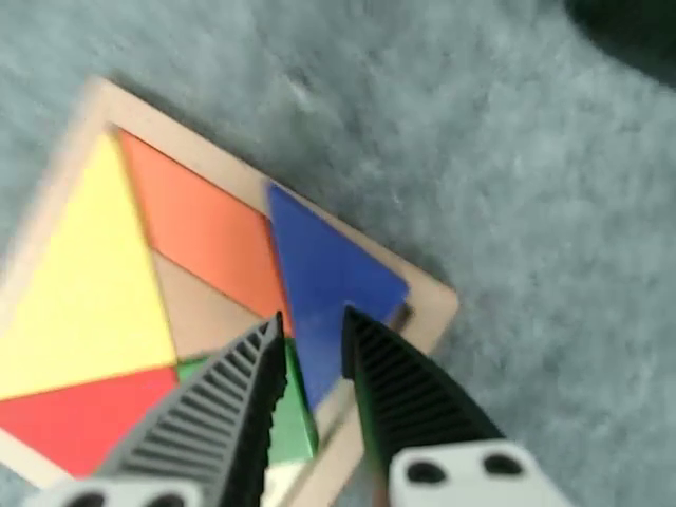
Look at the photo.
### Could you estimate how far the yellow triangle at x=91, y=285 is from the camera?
0.144 m

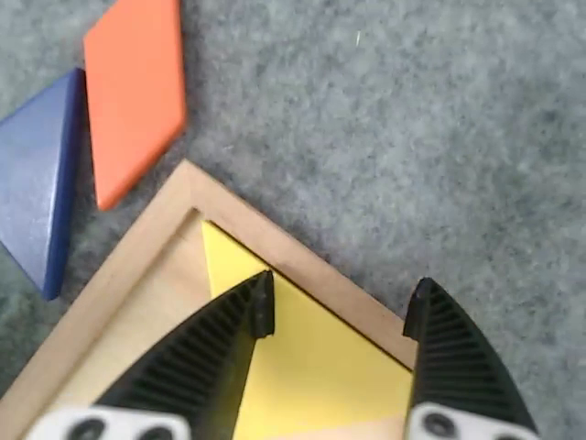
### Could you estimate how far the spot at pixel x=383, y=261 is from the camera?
0.133 m

